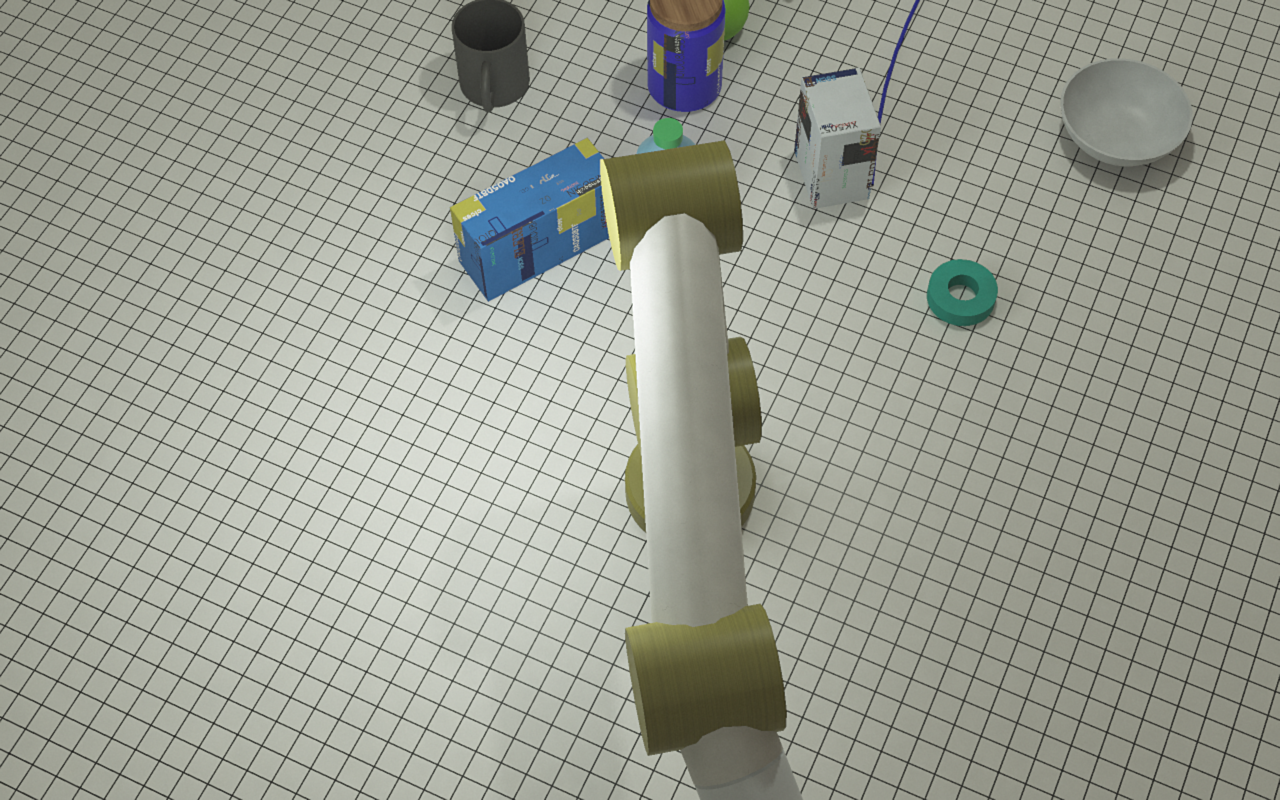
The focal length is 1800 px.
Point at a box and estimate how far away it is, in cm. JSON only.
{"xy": [836, 137], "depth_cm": 183.4}
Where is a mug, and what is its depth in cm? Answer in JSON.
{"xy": [494, 68], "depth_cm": 195.4}
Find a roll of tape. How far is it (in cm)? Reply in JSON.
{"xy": [967, 278], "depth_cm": 186.9}
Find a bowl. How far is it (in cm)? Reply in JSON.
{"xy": [1125, 111], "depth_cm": 199.2}
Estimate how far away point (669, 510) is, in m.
1.382
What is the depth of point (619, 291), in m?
1.882
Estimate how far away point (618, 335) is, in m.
1.854
